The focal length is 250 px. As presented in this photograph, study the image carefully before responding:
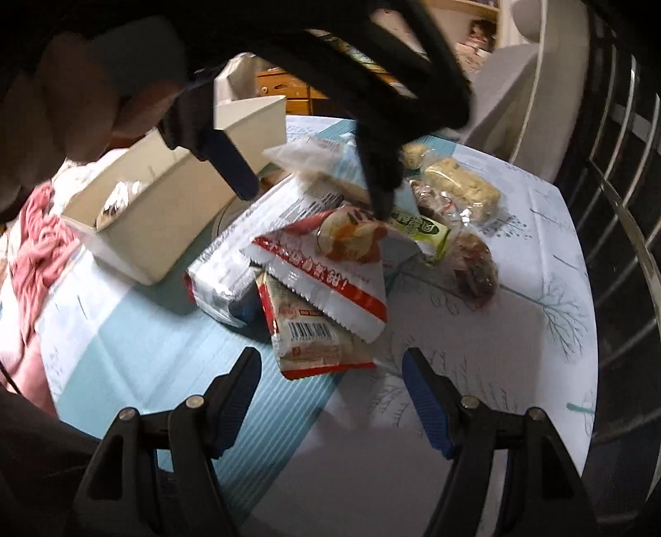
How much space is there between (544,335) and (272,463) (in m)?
0.254

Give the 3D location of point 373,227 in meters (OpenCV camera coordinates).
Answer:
(0.026, -0.035, 0.154)

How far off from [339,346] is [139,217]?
0.187 m

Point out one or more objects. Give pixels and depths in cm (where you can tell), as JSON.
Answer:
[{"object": "red barcode packet", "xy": [309, 334], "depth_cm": 13.8}, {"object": "cream organiser box", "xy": [165, 214], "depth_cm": 18.6}, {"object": "white printed packet", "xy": [231, 264], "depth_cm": 17.3}, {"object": "pink cloth", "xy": [36, 248]}, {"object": "red-and-white jujube packet", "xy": [331, 264], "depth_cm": 14.9}]

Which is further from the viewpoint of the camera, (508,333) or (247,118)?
(247,118)

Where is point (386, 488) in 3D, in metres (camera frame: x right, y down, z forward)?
(0.036, 0.133, 0.123)

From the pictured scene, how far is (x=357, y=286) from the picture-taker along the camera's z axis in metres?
0.144

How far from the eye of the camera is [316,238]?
154mm

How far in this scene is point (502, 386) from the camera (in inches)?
6.11

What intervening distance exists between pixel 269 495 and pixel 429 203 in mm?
288

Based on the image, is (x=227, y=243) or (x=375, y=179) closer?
(x=375, y=179)

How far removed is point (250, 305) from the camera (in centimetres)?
17.1

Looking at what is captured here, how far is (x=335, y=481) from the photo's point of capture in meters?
0.129

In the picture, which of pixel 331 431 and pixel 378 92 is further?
pixel 331 431

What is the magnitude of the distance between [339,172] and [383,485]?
23.6 cm

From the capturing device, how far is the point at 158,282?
0.215 meters

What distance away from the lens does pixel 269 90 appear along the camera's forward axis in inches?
43.19

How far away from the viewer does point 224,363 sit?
17.8 centimetres
